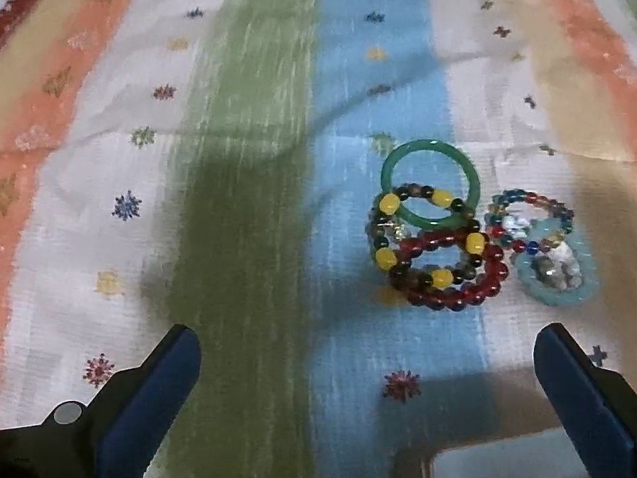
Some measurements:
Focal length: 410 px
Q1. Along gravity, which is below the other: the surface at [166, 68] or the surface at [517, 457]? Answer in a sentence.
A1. It's the surface at [166, 68].

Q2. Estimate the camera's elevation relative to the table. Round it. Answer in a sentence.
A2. It's 25 centimetres up.

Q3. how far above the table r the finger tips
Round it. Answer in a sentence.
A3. The tips are 12 centimetres up.

